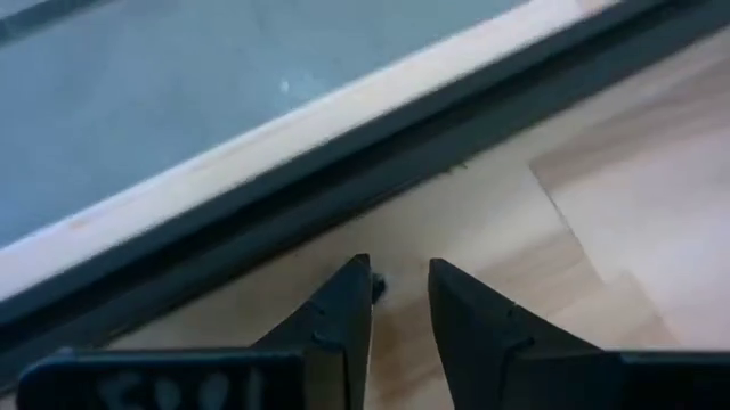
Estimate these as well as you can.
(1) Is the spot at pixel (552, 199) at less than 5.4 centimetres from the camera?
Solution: Nope.
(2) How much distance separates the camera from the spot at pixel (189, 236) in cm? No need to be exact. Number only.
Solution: 11
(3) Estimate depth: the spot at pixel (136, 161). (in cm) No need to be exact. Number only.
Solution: 13
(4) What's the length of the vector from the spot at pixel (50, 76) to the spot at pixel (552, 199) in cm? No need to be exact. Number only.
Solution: 19
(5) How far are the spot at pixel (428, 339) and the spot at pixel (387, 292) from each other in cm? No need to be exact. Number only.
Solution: 2
